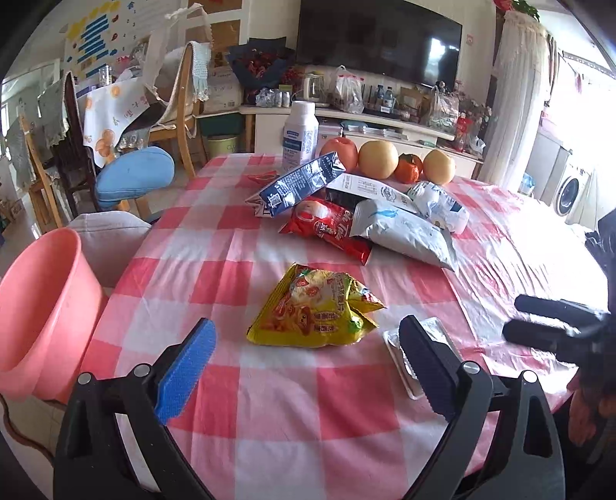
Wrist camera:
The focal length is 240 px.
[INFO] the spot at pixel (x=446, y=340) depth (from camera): 7 in
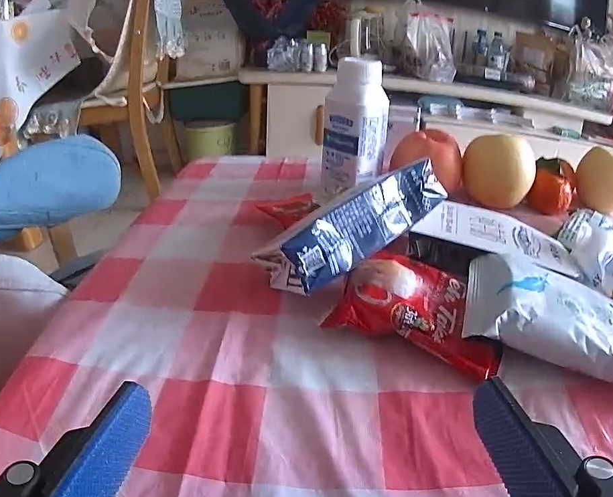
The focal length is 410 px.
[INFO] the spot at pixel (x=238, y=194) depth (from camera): 16 in
